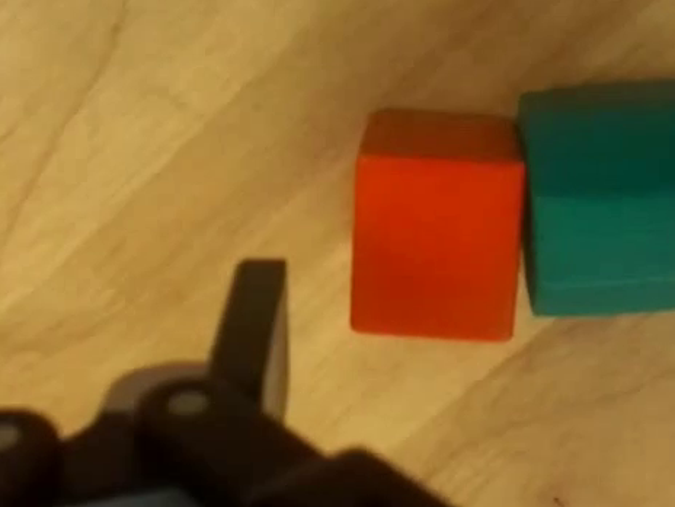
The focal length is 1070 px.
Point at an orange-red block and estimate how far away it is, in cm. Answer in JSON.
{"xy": [435, 248], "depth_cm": 17.6}
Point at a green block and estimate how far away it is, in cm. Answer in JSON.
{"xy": [645, 209], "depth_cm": 16.9}
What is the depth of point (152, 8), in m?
0.202
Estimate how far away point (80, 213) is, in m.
0.216
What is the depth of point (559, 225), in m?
0.171
